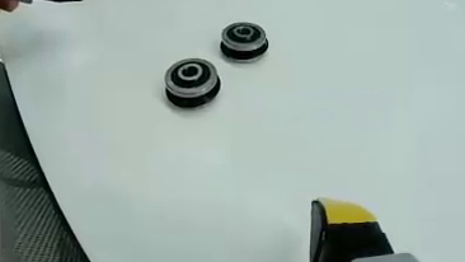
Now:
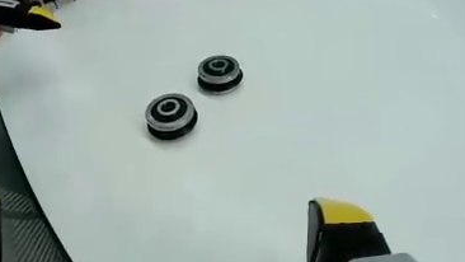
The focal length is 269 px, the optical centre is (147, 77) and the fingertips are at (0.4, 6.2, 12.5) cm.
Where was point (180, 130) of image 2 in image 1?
[201, 97]
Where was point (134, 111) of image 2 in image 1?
[151, 76]
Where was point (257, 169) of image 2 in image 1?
[280, 145]
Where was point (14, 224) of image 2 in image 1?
[17, 193]
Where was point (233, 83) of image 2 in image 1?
[258, 51]
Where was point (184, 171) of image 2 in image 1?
[202, 142]
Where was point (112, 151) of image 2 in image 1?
[126, 118]
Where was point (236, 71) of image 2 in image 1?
[262, 40]
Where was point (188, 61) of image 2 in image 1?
[210, 28]
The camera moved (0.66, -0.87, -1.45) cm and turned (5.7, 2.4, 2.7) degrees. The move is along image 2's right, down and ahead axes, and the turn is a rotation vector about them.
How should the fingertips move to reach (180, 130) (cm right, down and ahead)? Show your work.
Same point in image 1: (201, 97)
Lens distortion: small
Without the rotation = (201, 97) rotated by (-5.7, -2.4, -2.7) degrees = (191, 122)
Parallax in x = 191 − 180 = 11 px
Pixels from centre = 191 − 147 = 44 px
Depth = (focal length × move right − pixels from centre × move ahead) ÷ parallax = (269 × 0.66 − 44 × (-1.45)) ÷ 11 = (177.54 − (-63.8)) ÷ 11 = 241.34 ÷ 11 = 21.9 cm
Right of the camera = (x − centre x) × depth ÷ focal length = (180 − 147) × 21.9 ÷ 269 = 2.7 cm
Down from the camera = (y − centre y) × depth ÷ focal length = (130 − 77) × 21.9 ÷ 269 = 4.3 cm
From the fingertips = (right, down, depth) − fingertips = (2.7, 4.3, 21.9) − (0.4, 6.2, 12.5) = (2.3, -1.9, 9.4) cm
If I closed now, would that point be between the fingertips? no
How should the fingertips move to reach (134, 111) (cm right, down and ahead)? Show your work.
Same point in image 1: (151, 76)
Lens distortion: small
Without the rotation = (151, 76) rotated by (-5.7, -2.4, -2.7) degrees = (140, 103)
Parallax in y = 103 − 111 = -8 px, too small to triangulate
Depth ≈ 26.3 cm
Right of the camera = (x − centre x) × depth ÷ focal length = (134 − 147) × 26.3 ÷ 269 = -1.3 cm
Down from the camera = (y − centre y) × depth ÷ focal length = (111 − 77) × 26.3 ÷ 269 = 3.3 cm
From the fingertips = (right, down, depth) − fingertips = (-1.3, 3.3, 26.3) − (0.4, 6.2, 12.5) = (-1.7, -2.9, 13.8) cm
If I closed now, would that point be between the fingertips? no
